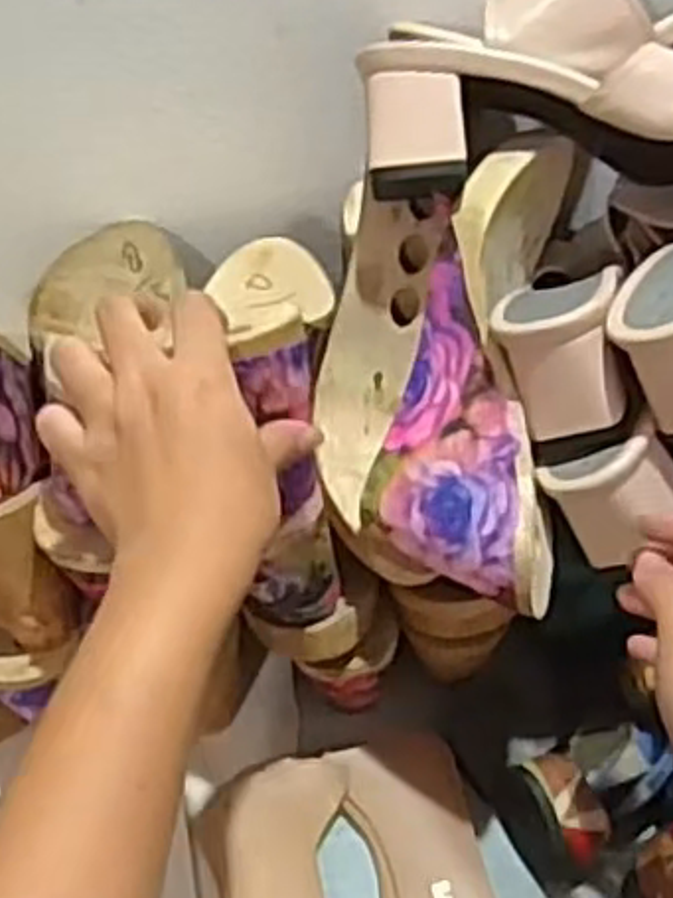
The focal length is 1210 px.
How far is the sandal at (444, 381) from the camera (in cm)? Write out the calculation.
Edges: (546, 137), (519, 616)
True size ≈ 23.3 cm
Size in pixels = √((546 − 519)² + (616 − 137)²) = 480 px
Distance = focal length × true size ÷ size in pixels = 1210 × 23.3 ÷ 480 = 58.7 cm
